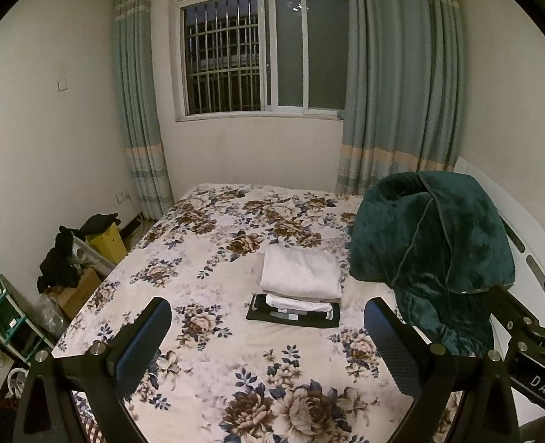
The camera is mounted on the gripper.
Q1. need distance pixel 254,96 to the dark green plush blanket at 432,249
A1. 163.5 centimeters

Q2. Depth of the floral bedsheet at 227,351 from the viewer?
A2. 63.7 centimeters

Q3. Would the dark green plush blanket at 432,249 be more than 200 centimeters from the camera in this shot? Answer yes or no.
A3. No

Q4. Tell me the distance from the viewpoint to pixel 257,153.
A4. 170.7 centimeters

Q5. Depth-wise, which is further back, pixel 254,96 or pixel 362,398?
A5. Pixel 254,96

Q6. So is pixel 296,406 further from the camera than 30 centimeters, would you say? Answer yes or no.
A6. Yes

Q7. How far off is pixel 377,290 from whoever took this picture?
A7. 83.6 centimeters

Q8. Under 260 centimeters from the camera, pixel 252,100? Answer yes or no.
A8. Yes

